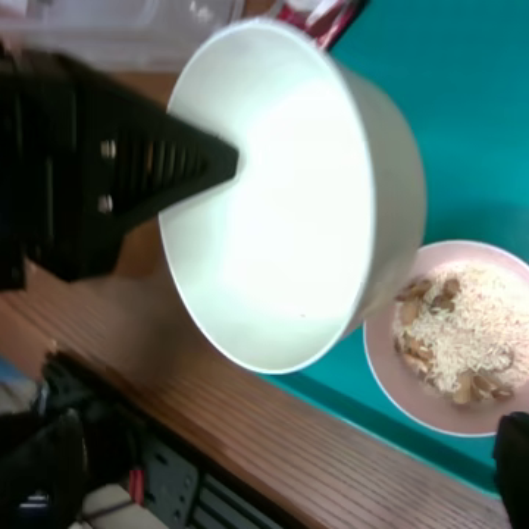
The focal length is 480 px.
Does the pale pink bowl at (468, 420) appear on the right-hand side relative to the gripper? Return JSON. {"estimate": true}
How much reach is still needed along the approach axis to get level with the pale pink bowl in centimeters? Return JSON. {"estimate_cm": 16.1}
